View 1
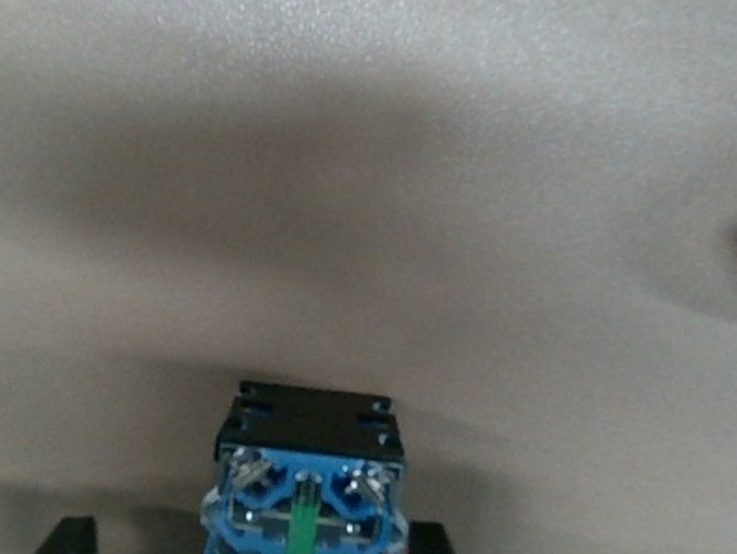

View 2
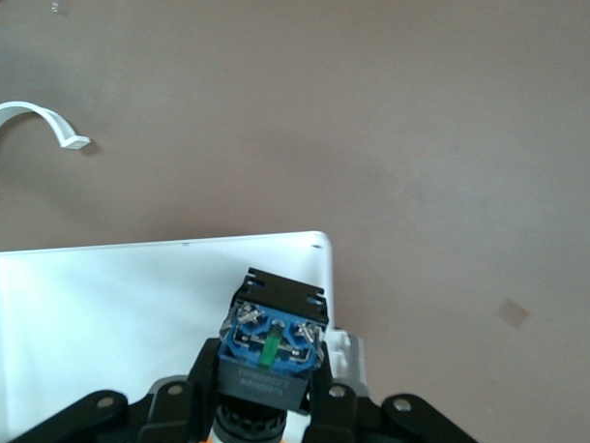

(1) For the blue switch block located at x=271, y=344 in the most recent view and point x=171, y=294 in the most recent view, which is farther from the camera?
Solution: Point x=171, y=294 in the most recent view
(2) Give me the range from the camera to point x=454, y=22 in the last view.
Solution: 17.0 inches
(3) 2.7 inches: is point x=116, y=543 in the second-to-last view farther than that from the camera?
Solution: Yep
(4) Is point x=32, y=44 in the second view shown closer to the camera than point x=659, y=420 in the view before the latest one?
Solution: Nope
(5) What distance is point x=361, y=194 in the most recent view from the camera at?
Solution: 17.7 inches
